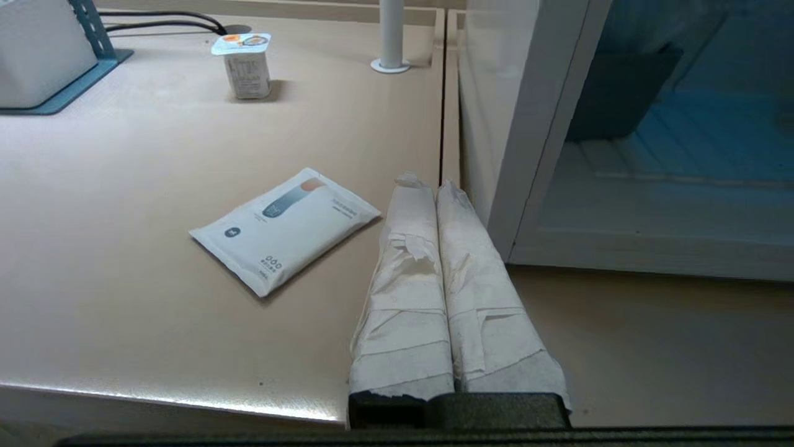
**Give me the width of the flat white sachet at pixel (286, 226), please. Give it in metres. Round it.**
0.12 metres

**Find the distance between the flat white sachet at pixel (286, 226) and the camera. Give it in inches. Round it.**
13 inches

